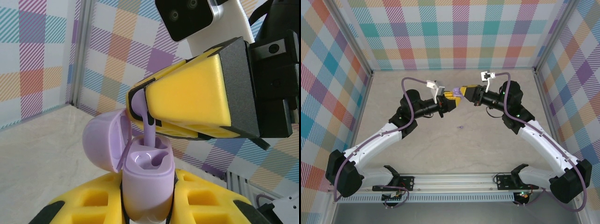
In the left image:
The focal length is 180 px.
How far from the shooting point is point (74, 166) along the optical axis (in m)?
0.518

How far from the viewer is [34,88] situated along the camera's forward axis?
2.123 feet

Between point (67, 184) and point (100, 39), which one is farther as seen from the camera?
point (100, 39)

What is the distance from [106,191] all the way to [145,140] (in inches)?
1.20

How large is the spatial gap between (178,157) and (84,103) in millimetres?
500

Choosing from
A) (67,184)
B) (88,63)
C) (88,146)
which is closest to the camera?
(88,146)

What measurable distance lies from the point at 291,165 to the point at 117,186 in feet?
2.548

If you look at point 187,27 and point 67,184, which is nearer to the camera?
point 187,27

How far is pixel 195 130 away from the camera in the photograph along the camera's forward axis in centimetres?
10.4

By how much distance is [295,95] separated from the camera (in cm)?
11.0

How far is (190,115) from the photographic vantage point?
85 mm

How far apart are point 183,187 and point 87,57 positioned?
813mm

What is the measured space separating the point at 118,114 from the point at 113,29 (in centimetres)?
71.5

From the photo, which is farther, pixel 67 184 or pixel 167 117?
pixel 67 184

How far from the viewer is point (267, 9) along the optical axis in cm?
17.8

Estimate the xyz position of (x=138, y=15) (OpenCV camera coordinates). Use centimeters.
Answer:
(-3.0, -35.0, 65.8)

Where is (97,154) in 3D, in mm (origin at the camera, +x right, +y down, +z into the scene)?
(-19, 16, 70)

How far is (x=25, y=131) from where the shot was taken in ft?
1.912

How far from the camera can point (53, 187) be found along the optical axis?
1.460 ft

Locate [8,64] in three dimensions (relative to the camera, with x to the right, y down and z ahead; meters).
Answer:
(-0.404, -0.140, 0.530)

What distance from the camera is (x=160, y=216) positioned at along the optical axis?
0.066 metres

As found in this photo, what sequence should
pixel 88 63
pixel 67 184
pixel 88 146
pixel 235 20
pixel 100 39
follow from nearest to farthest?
pixel 88 146, pixel 235 20, pixel 67 184, pixel 100 39, pixel 88 63

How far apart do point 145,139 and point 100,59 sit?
747 millimetres
